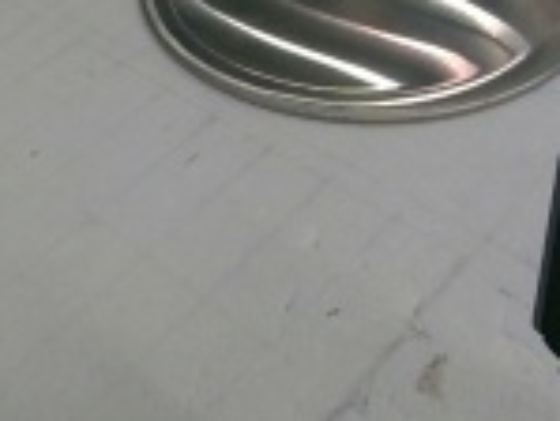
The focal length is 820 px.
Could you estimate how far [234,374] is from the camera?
0.589ft

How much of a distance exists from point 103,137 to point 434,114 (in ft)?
0.299

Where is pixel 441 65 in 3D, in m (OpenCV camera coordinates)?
(0.044, -0.041, 0.237)

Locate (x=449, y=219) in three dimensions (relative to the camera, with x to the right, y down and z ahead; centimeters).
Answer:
(4.0, 0.2, 20.8)

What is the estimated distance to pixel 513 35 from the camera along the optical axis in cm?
24.5

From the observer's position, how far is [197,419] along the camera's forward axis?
0.566ft

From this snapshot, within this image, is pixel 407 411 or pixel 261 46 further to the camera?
pixel 261 46

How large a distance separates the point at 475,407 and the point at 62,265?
0.099 metres

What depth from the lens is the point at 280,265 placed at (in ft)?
0.652

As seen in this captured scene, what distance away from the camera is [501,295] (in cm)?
19.4

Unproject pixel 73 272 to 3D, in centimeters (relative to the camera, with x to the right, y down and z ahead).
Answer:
(-5.1, 1.5, 19.6)

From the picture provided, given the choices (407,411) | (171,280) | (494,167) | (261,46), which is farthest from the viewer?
(261,46)

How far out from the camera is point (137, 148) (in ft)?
0.735

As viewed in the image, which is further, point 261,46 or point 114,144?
point 261,46

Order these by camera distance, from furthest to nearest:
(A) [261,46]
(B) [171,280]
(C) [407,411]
1. (A) [261,46]
2. (B) [171,280]
3. (C) [407,411]

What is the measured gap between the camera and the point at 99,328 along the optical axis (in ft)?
0.611

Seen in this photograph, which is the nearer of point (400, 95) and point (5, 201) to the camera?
point (5, 201)

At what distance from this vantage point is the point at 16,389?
176mm

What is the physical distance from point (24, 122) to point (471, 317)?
0.132 metres

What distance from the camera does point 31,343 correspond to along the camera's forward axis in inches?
7.19

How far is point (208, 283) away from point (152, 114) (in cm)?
6.2

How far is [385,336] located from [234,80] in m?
0.090
